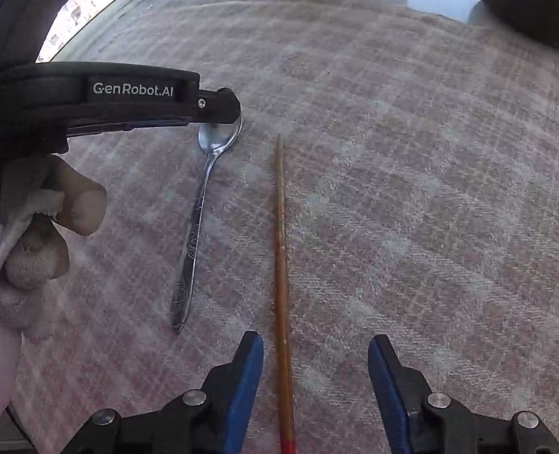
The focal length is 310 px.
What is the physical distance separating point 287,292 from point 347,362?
46 mm

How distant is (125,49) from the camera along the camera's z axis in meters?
0.35

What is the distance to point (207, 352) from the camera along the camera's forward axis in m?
0.15

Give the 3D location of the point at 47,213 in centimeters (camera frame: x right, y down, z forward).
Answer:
(-9.5, -0.8, 10.1)

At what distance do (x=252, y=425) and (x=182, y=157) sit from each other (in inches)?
7.04

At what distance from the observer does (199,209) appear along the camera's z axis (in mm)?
191

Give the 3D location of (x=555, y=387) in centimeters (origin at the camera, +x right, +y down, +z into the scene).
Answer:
(13.5, 7.6, 9.1)

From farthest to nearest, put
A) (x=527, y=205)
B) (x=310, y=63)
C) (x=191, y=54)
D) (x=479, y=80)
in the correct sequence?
(x=191, y=54) > (x=310, y=63) > (x=479, y=80) > (x=527, y=205)

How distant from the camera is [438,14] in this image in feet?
0.69

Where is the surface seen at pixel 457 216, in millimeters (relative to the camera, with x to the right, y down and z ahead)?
(92, -7, 142)

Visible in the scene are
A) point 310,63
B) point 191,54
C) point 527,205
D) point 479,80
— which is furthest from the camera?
point 191,54

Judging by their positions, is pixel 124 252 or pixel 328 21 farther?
pixel 328 21

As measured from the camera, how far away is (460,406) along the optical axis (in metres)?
0.06

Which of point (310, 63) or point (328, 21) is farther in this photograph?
point (328, 21)

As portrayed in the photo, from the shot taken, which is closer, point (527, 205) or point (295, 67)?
point (527, 205)

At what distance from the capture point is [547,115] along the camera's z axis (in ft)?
0.48

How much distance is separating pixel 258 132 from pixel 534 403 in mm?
228

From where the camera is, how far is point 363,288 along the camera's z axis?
0.14 meters

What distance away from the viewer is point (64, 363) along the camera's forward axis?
0.601ft

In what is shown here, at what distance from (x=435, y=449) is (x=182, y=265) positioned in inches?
6.34

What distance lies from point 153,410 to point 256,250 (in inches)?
4.52

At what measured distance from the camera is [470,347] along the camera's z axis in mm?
117

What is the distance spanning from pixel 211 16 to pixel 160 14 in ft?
0.48
